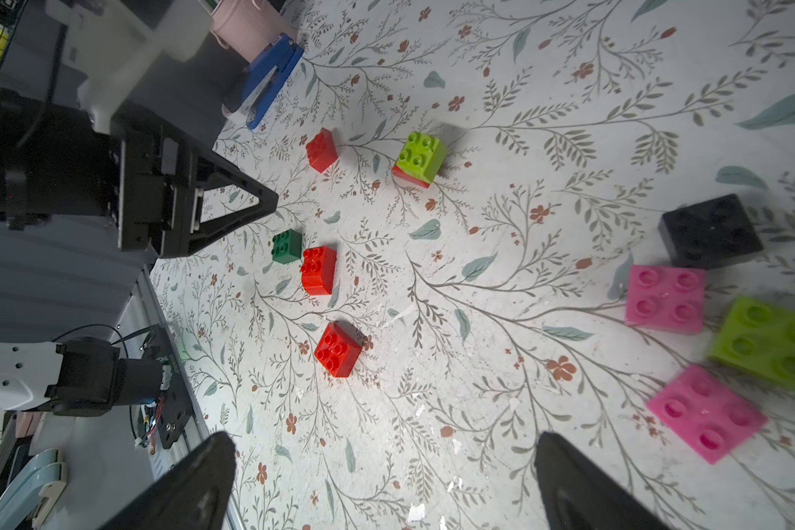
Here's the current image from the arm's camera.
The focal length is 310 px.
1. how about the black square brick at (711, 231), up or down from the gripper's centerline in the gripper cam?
Up
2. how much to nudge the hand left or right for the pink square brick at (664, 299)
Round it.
6 inches right
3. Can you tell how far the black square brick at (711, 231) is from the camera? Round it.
7 inches
